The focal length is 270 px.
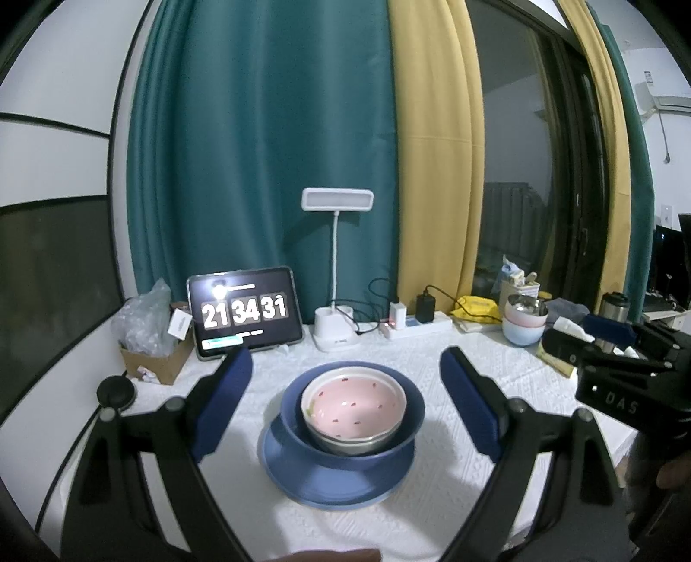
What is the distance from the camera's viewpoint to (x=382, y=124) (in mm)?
564

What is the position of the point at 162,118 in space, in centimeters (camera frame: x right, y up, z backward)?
(-44.7, 39.7, -44.7)

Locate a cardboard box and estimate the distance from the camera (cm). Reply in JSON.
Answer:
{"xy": [151, 368], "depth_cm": 38.0}

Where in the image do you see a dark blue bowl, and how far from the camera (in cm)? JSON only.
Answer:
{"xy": [412, 415], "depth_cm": 27.4}

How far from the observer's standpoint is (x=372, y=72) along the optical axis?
507 millimetres

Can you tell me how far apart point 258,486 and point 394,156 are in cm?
69.9

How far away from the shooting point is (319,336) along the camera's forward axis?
61.1 centimetres

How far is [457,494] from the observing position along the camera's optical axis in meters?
0.22

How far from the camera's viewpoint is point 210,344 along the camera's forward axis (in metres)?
0.49

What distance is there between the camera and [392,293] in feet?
2.33

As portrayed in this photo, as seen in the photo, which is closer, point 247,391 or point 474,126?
point 247,391

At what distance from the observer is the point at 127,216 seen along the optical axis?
43.8cm

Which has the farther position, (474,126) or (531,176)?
(531,176)

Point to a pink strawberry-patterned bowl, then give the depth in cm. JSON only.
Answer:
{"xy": [354, 404], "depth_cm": 33.0}

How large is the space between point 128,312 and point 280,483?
1.286ft

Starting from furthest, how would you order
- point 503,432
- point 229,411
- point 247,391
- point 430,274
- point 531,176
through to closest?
point 531,176
point 430,274
point 247,391
point 229,411
point 503,432

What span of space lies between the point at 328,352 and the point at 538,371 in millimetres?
476

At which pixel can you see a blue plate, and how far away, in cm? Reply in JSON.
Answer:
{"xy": [337, 484], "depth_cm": 25.2}

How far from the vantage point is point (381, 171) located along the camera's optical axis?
0.60 meters

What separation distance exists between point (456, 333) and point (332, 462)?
0.51m

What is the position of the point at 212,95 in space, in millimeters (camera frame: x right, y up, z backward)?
(-298, 418, -441)
